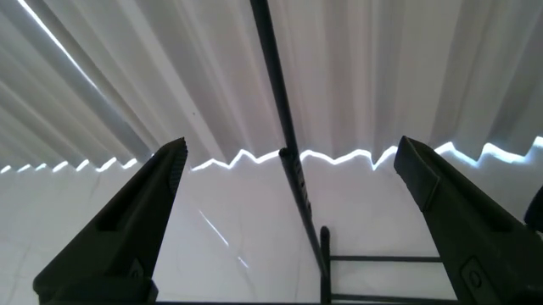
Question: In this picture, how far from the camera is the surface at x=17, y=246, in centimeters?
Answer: About 152.4 cm.

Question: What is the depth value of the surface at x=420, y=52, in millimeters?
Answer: About 981 mm.

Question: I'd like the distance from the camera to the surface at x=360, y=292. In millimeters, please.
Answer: About 1027 mm.

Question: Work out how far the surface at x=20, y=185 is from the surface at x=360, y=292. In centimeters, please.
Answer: About 221.8 cm.

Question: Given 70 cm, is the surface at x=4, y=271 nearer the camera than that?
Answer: No.

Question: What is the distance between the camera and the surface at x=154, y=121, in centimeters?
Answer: About 142.3 cm.

